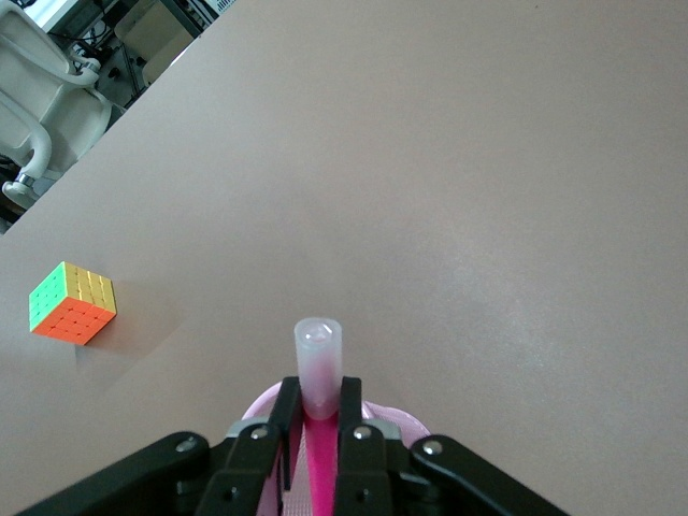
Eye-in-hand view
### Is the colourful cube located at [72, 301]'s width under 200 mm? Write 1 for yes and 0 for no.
1

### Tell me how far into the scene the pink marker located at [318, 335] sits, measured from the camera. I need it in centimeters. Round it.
15

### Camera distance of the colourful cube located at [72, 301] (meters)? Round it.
0.43

